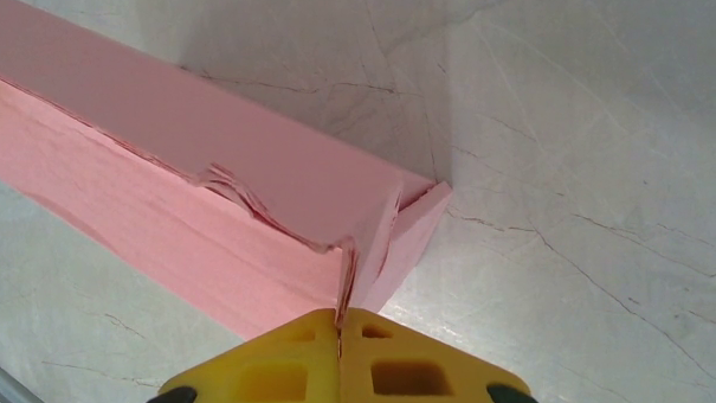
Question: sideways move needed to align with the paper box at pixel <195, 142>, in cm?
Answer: For the paper box at pixel <195, 142>: 3.2 cm to the left.

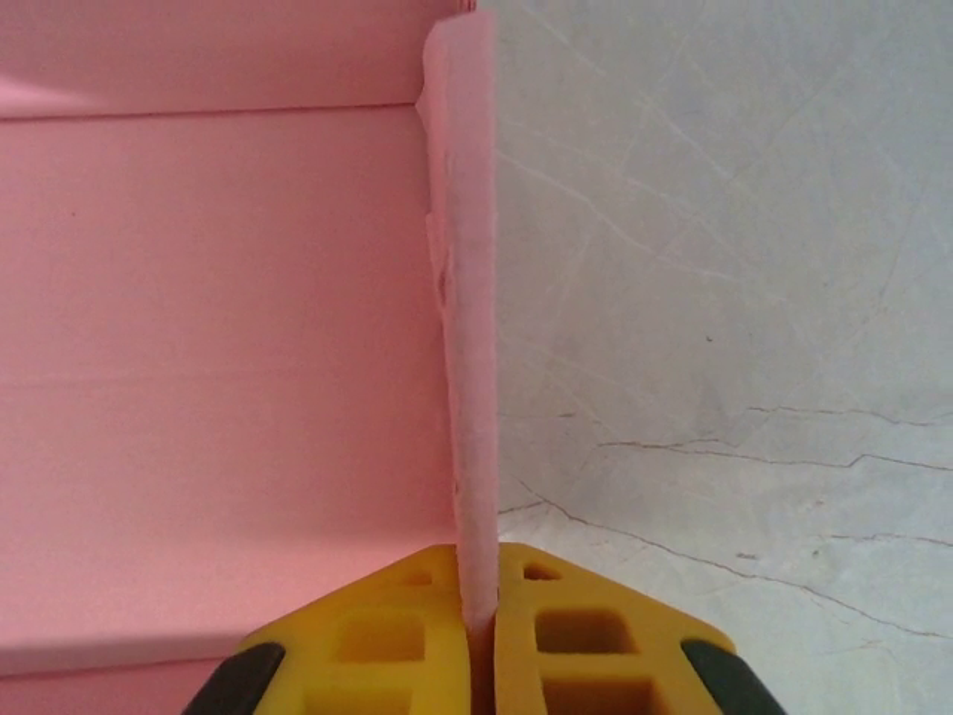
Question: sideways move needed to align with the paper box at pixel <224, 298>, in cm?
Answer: For the paper box at pixel <224, 298>: 3.9 cm to the left.

